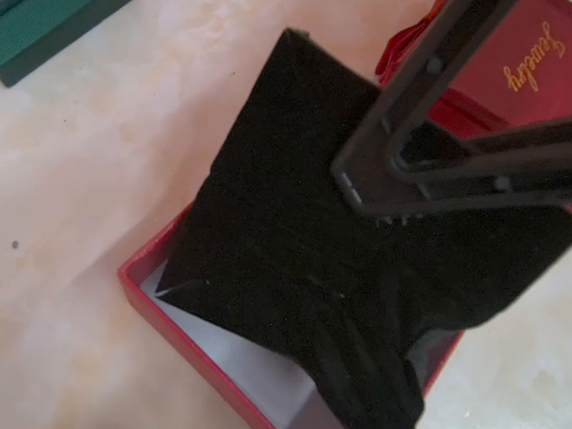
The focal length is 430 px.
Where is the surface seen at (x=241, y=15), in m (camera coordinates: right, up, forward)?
(-0.023, 0.090, 0.210)

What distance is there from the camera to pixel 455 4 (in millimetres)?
79

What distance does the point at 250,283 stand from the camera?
0.364 ft

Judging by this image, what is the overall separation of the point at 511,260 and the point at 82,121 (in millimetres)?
155

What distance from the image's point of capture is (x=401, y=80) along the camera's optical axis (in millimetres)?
86

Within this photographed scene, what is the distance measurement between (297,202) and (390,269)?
25 mm

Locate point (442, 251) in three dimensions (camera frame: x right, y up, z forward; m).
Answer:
(0.032, -0.007, 0.100)

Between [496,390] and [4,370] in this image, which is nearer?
[4,370]

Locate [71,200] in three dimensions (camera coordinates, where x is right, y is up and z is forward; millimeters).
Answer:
(-83, 5, 154)

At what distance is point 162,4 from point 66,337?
15.2 cm

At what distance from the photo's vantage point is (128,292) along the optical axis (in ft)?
0.425

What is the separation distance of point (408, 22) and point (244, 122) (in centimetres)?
15.4

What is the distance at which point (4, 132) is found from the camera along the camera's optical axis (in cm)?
16.0

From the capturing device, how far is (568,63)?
197 mm

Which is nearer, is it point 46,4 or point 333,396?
point 333,396

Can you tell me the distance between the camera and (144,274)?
13.9 centimetres

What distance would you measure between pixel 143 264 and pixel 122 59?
0.100 metres

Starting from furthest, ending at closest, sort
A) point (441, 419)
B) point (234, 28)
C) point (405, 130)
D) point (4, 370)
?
1. point (234, 28)
2. point (441, 419)
3. point (4, 370)
4. point (405, 130)

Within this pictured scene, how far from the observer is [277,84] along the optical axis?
0.100m

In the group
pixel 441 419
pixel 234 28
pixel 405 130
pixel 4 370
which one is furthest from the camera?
pixel 234 28

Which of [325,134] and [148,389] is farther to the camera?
[148,389]

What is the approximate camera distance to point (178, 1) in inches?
8.15

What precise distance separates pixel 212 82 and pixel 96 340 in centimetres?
11.3
